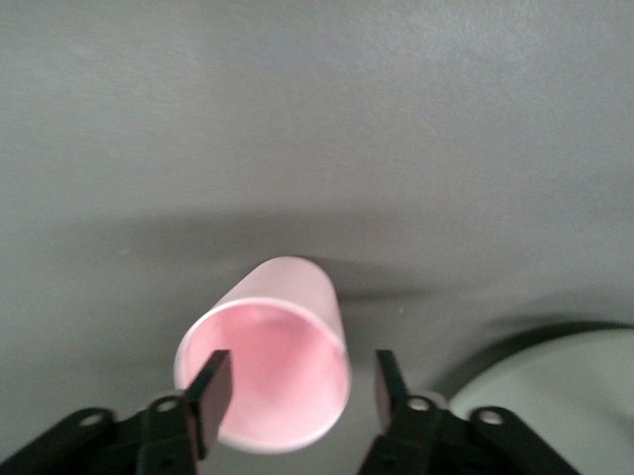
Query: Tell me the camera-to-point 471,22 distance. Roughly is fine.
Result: approx. 20 centimetres
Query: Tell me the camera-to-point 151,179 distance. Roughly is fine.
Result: approx. 23 centimetres
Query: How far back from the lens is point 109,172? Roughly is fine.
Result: approx. 23 centimetres
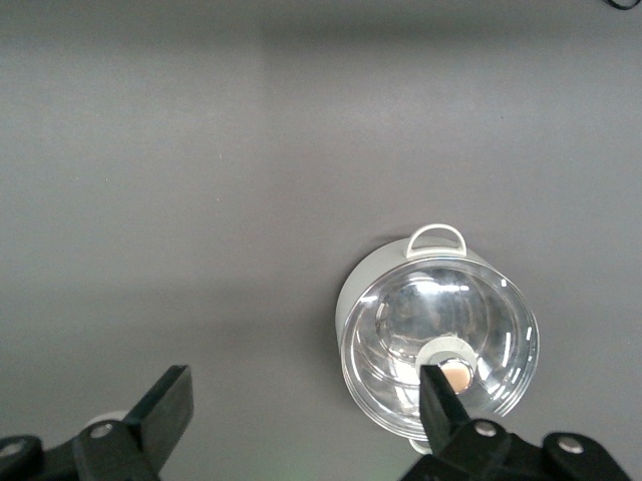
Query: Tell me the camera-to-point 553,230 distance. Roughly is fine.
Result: approx. 58 centimetres
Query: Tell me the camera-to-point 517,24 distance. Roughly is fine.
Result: approx. 52 centimetres
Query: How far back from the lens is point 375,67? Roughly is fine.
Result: approx. 53 centimetres
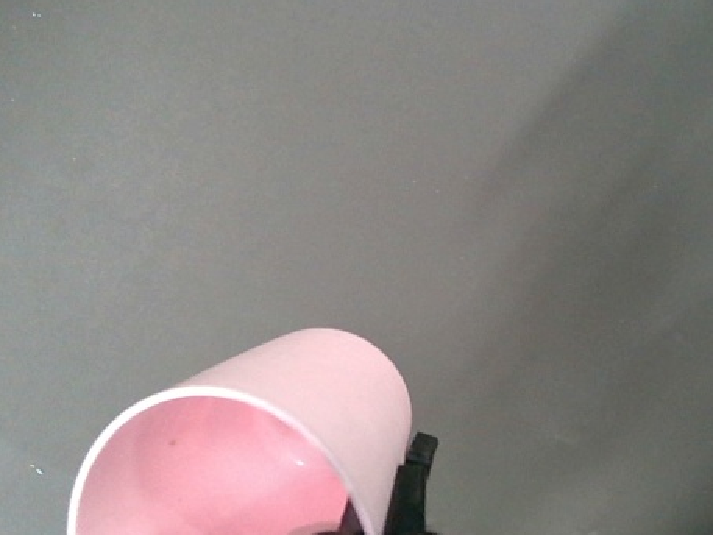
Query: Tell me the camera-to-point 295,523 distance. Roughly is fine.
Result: approx. 18 centimetres
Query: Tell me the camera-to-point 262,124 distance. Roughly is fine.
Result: approx. 51 centimetres
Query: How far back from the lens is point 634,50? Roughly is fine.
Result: approx. 48 centimetres
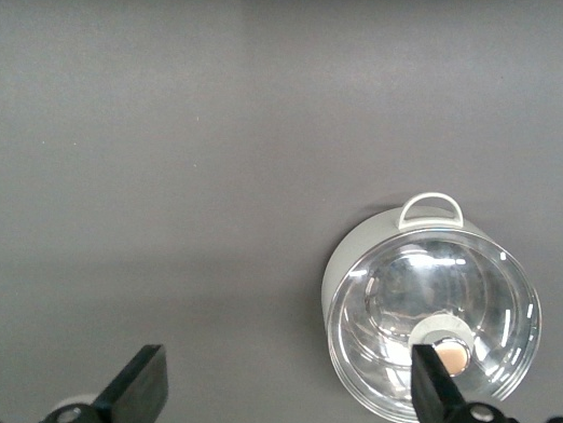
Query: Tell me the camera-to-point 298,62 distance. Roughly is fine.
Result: approx. 54 centimetres
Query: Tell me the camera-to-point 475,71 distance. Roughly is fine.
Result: approx. 53 centimetres
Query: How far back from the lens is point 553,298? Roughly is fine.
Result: approx. 58 centimetres
